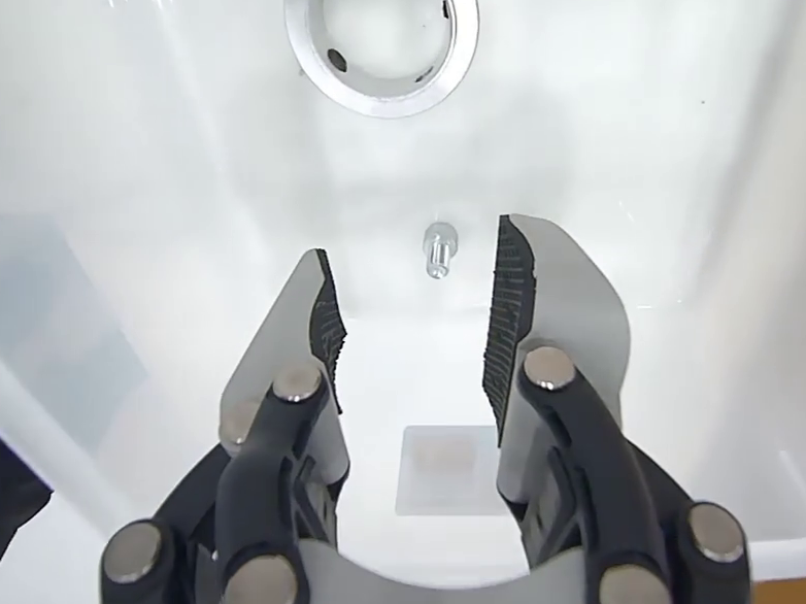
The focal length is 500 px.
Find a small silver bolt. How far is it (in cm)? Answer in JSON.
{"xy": [440, 239], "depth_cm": 17.8}
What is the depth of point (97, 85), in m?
0.135
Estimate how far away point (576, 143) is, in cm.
16.0
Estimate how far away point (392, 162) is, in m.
0.165
